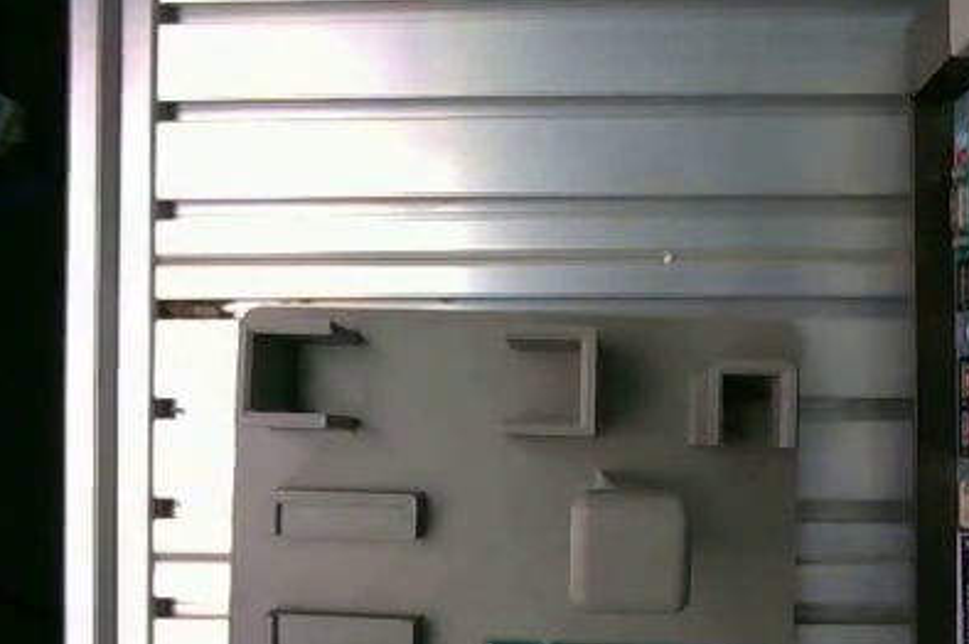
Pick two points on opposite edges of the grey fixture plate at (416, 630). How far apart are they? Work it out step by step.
Real size ≈ 21.8 cm
Opposite edges: (232, 573), (795, 585)
Size in pixels = √((795 − 232)² + (585 − 573)²) = 563 px
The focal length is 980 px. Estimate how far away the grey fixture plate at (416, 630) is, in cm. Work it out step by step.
Distance from the camera = focal length × real size / size in pixels = 980 × 21.8 / 563 = 37.9 cm
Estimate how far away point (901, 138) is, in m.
0.376
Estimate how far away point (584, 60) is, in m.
0.382
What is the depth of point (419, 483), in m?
0.377
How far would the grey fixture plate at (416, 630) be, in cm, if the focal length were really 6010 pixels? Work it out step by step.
Distance from the camera = focal length × real size / size in pixels = 6010 × 21.8 / 563 = 232.7 cm
